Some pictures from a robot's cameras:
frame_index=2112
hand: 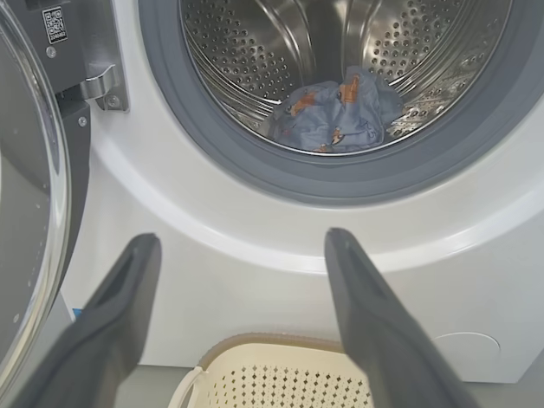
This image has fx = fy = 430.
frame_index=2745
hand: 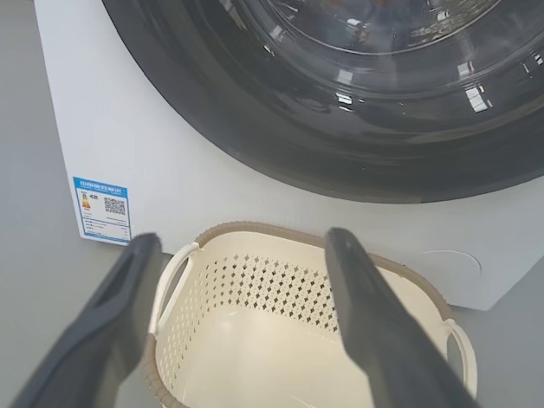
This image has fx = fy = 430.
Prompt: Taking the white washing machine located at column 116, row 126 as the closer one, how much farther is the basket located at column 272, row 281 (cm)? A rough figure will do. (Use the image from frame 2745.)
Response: 10 centimeters

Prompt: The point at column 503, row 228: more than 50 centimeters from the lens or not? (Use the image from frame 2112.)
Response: Nope

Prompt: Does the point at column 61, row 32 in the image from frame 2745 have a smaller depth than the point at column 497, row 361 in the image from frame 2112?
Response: Yep

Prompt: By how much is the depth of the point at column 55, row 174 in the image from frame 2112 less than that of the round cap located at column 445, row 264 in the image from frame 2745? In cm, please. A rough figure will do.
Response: 34 centimeters

